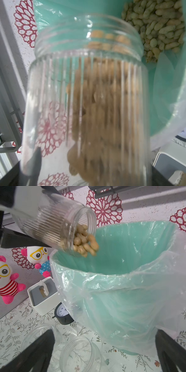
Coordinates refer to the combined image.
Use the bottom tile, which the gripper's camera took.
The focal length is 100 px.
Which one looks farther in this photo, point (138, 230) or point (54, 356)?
point (54, 356)

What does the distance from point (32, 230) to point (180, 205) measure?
45.4cm

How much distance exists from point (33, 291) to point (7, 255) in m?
0.232

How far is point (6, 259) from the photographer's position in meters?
0.547

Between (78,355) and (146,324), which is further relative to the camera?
(78,355)

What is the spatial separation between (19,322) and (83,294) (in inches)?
19.54

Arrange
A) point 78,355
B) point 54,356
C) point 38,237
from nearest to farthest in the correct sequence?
point 38,237 < point 78,355 < point 54,356

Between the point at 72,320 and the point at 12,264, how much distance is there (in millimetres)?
474

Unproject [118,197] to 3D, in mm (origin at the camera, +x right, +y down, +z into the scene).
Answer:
(111, -324, 426)

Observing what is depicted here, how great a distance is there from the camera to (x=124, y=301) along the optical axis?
0.122 meters

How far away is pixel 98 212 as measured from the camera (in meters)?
0.523

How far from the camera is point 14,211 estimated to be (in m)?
0.102

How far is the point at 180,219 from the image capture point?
338 millimetres

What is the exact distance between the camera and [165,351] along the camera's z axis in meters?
0.077

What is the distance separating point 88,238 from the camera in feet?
0.592

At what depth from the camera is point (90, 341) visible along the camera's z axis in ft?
1.048

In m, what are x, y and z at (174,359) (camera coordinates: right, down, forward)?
(0.057, 0.052, 0.067)

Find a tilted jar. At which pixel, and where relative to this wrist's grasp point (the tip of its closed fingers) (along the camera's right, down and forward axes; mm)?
(54, 221), offset (-65, -123, 54)
